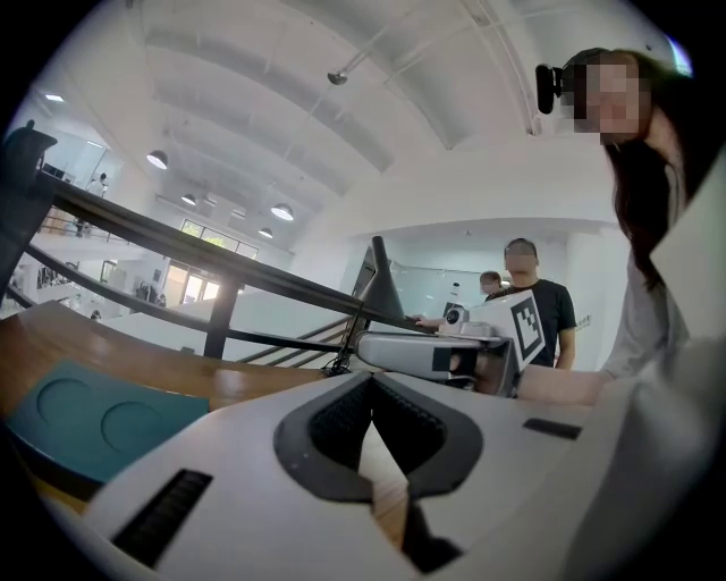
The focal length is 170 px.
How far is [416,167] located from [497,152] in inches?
49.94

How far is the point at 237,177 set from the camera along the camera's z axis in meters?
3.560

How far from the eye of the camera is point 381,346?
0.127 meters

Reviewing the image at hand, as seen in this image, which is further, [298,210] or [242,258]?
[298,210]

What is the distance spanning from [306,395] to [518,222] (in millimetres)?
1982

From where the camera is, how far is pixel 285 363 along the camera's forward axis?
1933 mm

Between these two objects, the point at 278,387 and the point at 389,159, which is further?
the point at 389,159

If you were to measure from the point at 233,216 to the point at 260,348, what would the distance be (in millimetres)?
5118

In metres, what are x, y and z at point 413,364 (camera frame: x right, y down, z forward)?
(0.036, 0.057, 0.121)

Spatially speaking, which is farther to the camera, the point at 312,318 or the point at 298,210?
the point at 298,210

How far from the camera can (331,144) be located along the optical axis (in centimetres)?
265.1

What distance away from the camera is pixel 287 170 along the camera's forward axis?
132.07 inches

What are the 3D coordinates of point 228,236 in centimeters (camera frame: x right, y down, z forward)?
(-450.9, -175.1, 463.5)

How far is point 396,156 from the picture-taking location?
270.0cm

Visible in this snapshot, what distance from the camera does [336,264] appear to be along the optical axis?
3.614 m

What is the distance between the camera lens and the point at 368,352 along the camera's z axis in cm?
12.9

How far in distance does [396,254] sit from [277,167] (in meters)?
3.603

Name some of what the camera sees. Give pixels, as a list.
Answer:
- teal container (79, 426)
